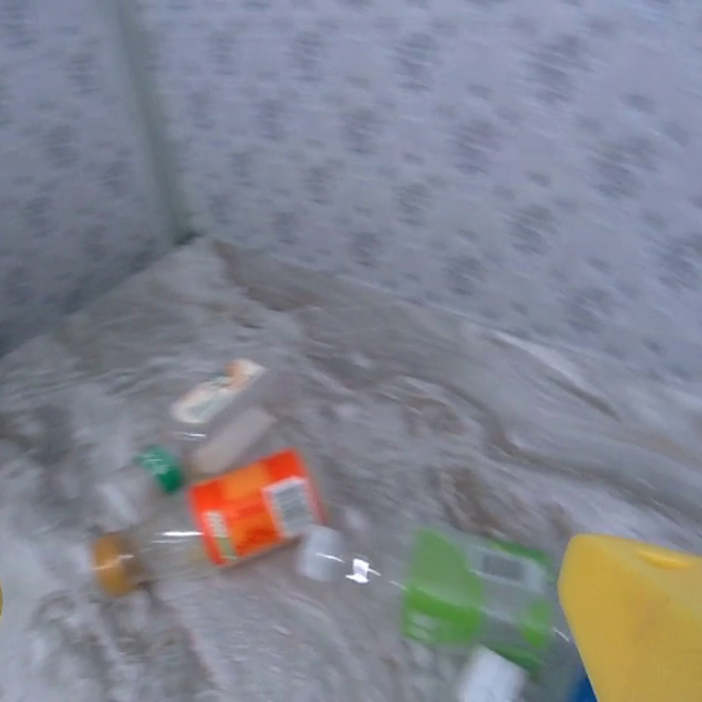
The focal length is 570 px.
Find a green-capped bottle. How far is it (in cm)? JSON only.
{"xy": [157, 468], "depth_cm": 40.9}
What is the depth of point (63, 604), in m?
0.385
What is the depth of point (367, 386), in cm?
51.1
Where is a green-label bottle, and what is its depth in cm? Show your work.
Position in the image: (477, 593)
Edge pixels: (425, 643), (474, 535)
Size in pixels = √((474 − 425)² + (643 − 535)²) = 119 px
Actual size ≈ 6.4 cm
Depth = focal length × actual size ÷ size in pixels = 570 × 6.4 ÷ 119 = 30.7 cm
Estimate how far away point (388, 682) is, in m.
0.321
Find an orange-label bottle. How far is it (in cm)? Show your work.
Position in the image: (255, 508)
Edge pixels: (198, 530), (313, 484)
Size in pixels = √((313 − 198)² + (530 − 484)²) = 124 px
Actual size ≈ 7.8 cm
Depth = focal length × actual size ÷ size in pixels = 570 × 7.8 ÷ 124 = 35.9 cm
